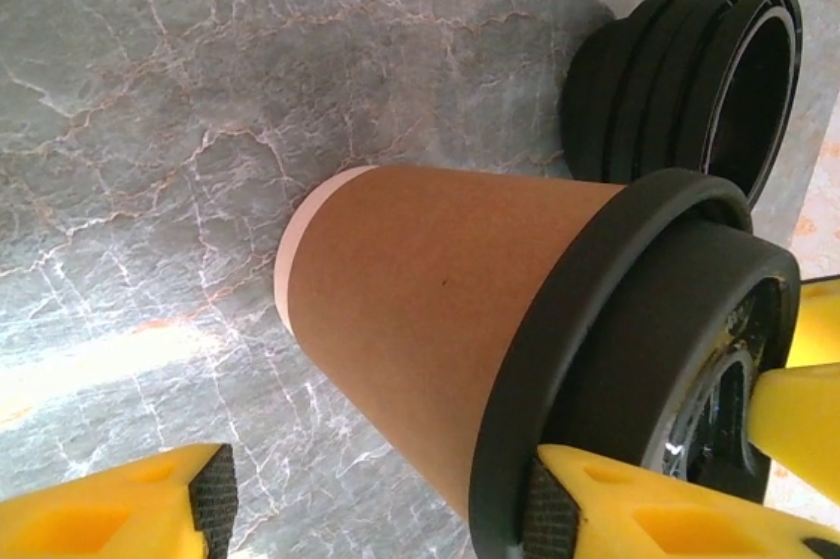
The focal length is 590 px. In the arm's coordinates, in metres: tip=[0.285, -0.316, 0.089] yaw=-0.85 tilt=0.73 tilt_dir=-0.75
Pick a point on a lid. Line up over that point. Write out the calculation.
Lid: at (570, 325)
Where the gripper would land: (174, 307)
Gap right in the image ≈ 0.025 m
Gap up in the image ≈ 0.024 m (as if seen from straight overhead; perspective puts the point's pixel below the landing spot)
Image right, in the arm's axes = (cos(yaw), sin(yaw)) = (cos(-0.85), sin(-0.85)) = (0.660, -0.751)
Image up, in the arm's axes = (-sin(yaw), cos(yaw)) = (0.751, 0.660)
Move = gap right × image right + gap up × image up = 0.025 × (0.660, -0.751) + 0.024 × (0.751, 0.660) = (0.035, -0.003) m
Target = tip + move = (0.285, -0.316) + (0.035, -0.003) = (0.320, -0.319) m
Length of the move = √(0.035² + (-0.003)²) = 0.035 m
Lined up before the move (within 0.02 m)? 0.035 ≥ 0.02, so no
